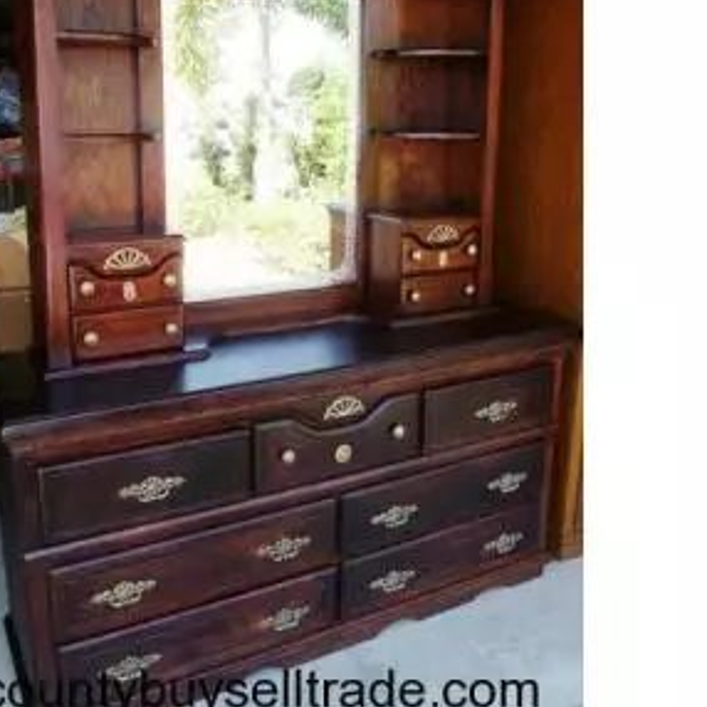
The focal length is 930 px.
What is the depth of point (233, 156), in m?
2.44
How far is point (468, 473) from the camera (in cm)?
247.8
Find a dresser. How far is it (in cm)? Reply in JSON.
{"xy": [273, 490], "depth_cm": 218.8}
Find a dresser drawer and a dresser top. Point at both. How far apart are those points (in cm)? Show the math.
Dresser drawer: at (191, 569), depth ≈ 213.4 cm
Dresser top: at (253, 364), depth ≈ 222.9 cm
Gap in the image plane ≈ 48.3 cm
Depth gap = 222.9 − 213.4 = 9.5 cm
Total distance = √(gap in the image plane² + depth gap²) = √(48.3² + 9.5²) = 49.2 cm
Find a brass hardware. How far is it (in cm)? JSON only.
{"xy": [152, 488], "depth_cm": 205.1}
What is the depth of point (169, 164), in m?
2.37
